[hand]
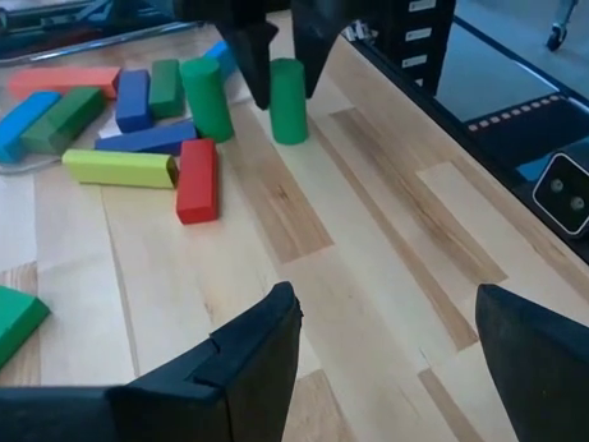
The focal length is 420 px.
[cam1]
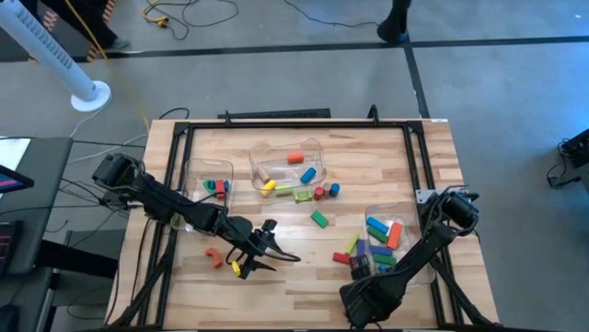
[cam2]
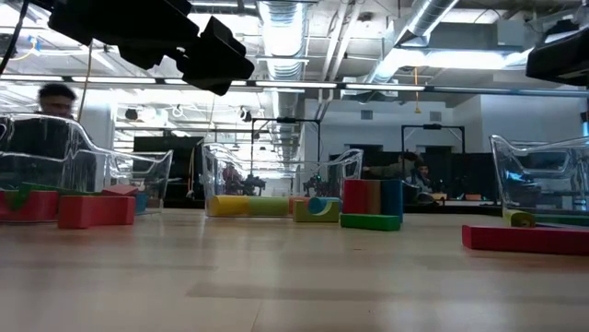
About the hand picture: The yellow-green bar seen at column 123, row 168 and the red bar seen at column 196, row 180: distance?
0.052 m

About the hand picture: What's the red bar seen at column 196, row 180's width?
0.028 m

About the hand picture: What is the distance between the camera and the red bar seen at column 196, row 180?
0.291 m

